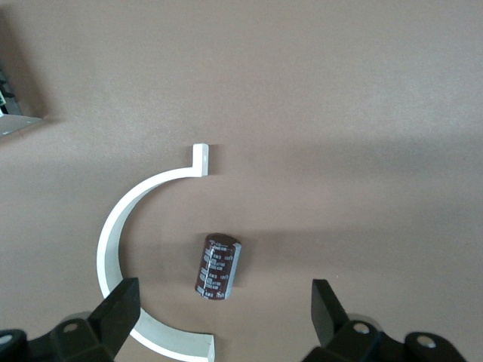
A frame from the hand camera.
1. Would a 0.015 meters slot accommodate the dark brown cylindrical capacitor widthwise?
No
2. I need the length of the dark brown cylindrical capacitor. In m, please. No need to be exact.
0.05 meters
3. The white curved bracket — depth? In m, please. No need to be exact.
0.25 meters
